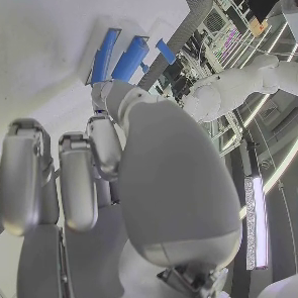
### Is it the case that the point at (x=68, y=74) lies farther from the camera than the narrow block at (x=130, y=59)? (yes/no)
No.

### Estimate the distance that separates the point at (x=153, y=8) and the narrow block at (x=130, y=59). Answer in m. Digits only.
0.068

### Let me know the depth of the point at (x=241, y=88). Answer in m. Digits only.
0.365

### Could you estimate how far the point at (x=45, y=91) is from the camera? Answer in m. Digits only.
0.088

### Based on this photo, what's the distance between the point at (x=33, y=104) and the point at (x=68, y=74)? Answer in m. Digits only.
0.038

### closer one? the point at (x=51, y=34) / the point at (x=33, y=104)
point at (x=51, y=34)

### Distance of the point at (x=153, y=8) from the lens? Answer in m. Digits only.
0.129

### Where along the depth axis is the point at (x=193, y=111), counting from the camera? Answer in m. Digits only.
0.371

